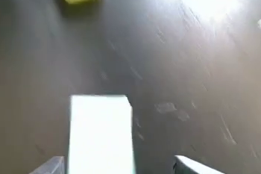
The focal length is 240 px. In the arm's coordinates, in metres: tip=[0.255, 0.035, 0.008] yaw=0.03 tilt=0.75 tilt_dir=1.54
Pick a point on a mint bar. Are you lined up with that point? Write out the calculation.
Mint bar: at (101, 161)
Going straight down, the gripper lands at: (119, 170)
Gap right in the image ≈ -0.010 m
Gap up in the image ≈ 0.004 m
Image right, in the arm's axes = (cos(yaw), sin(yaw)) = (cos(0.03), sin(0.03)) = (1.000, 0.030)
Image up, in the arm's axes = (-sin(yaw), cos(yaw)) = (-0.030, 1.000)
Move = gap right × image right + gap up × image up = -0.010 × (1.000, 0.030) + 0.004 × (-0.030, 1.000) = (-0.010, 0.004) m
Goal = tip + move = (0.255, 0.035) + (-0.010, 0.004) = (0.245, 0.039) m
Distance to move = √((-0.010)² + 0.004²) = 0.011 m
Lined up (within 0.02 m)? 0.011 < 0.02, so yes
